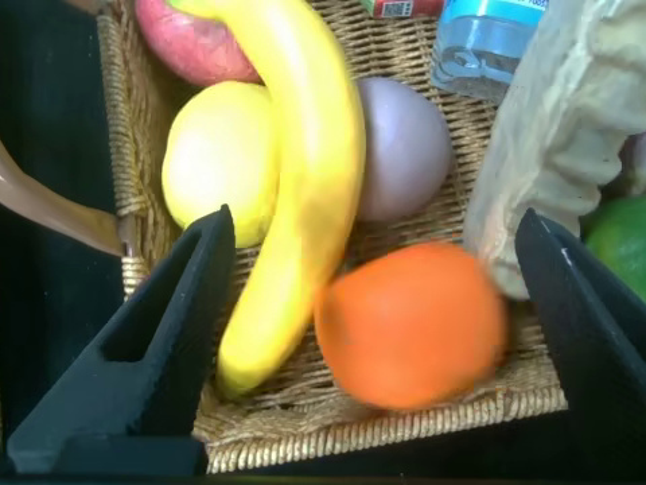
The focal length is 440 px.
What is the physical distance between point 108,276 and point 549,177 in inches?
8.97

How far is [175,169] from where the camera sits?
190mm

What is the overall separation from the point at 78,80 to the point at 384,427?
27.3cm

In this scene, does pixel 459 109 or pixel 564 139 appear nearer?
pixel 564 139

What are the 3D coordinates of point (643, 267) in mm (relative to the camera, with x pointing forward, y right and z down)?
(166, 127, 10)

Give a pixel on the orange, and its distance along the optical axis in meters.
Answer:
(411,324), 0.163 meters

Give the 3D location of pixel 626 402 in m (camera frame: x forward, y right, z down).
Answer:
(0.078, 0.056, 0.030)

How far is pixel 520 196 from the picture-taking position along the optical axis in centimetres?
16.5

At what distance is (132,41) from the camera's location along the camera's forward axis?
0.214 m

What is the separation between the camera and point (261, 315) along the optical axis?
189mm

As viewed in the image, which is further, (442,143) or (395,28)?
(395,28)

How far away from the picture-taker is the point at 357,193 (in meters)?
0.183

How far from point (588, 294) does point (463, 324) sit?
0.073m

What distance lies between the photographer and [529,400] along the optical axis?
0.519 ft

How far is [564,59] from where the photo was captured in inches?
5.51

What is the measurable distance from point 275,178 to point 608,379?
14.1cm

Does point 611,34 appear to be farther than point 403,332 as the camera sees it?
No

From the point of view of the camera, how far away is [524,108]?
162mm
